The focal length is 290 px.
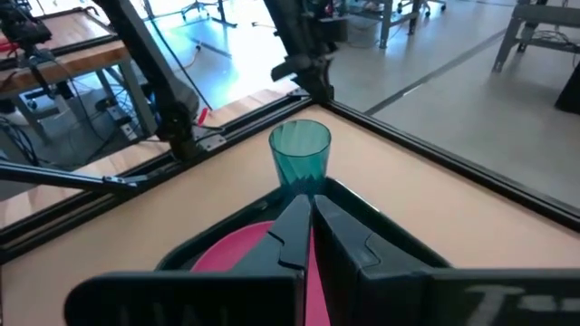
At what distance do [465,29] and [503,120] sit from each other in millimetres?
2162

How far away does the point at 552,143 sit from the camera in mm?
2048

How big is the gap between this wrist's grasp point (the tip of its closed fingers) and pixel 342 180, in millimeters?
487

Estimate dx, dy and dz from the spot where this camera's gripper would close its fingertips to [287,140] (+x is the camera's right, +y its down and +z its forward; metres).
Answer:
(-0.013, -0.054, 0.391)

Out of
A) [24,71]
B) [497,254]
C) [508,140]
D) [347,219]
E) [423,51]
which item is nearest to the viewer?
[347,219]

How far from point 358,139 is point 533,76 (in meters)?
3.087

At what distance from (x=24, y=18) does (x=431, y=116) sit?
2.510 metres

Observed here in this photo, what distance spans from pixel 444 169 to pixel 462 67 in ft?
9.794

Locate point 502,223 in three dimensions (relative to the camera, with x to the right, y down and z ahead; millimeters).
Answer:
(358, 103, 491)

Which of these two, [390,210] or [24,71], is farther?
[24,71]

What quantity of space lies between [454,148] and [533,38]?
1.777 meters

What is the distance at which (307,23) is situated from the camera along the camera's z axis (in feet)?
1.417

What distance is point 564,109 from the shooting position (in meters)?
2.343

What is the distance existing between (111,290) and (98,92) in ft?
9.207

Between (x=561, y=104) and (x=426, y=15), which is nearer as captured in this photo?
(x=561, y=104)

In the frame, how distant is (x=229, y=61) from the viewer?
3388 mm

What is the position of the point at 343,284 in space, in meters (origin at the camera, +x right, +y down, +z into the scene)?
(0.013, 0.030, 0.071)

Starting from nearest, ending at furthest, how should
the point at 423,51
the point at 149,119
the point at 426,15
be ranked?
the point at 149,119 → the point at 423,51 → the point at 426,15

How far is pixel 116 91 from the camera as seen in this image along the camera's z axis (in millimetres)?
2183

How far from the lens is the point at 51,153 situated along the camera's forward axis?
77.99 inches

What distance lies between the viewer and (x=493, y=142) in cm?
209.3

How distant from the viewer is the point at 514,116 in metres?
2.316

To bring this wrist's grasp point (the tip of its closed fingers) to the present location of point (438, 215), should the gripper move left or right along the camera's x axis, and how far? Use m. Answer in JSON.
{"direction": "right", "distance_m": 0.247}

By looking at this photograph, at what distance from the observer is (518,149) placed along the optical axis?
2.019 metres

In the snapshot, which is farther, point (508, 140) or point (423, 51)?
point (423, 51)

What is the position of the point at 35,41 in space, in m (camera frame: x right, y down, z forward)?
(-1.005, -0.478, 1.163)

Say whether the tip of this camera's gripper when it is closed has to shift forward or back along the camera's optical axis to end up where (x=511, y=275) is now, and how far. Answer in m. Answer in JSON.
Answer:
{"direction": "back", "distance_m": 0.072}
